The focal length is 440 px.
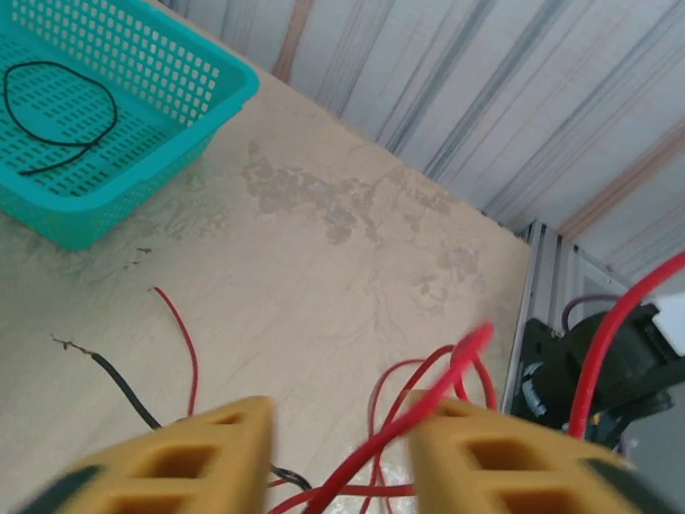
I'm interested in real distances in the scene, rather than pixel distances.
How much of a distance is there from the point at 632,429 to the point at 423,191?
0.385 m

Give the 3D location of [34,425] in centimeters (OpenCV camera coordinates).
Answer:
(-20.7, 11.3, 28.8)

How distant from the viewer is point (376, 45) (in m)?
0.632

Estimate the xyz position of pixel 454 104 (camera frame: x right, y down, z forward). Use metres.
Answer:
(0.164, -0.223, 0.638)

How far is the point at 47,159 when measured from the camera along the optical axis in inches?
16.12

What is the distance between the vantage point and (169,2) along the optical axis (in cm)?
71.9

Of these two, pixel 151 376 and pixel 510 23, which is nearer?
pixel 151 376

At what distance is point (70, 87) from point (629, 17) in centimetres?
63.9

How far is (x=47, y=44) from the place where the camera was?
1.595ft

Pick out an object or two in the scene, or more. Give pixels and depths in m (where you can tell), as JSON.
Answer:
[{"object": "teal basket", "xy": [145, 129], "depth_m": 0.479}, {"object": "red cable", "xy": [375, 443]}, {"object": "black cable", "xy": [123, 388]}]

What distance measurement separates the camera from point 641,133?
22.33 inches

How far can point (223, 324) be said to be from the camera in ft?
1.264

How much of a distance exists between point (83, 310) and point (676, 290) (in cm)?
78.0

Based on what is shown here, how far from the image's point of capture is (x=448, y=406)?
0.083 m

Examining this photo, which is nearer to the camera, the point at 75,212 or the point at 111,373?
the point at 75,212

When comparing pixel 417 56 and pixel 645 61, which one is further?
pixel 417 56

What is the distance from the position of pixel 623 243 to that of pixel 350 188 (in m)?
0.429

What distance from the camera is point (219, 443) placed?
0.231ft
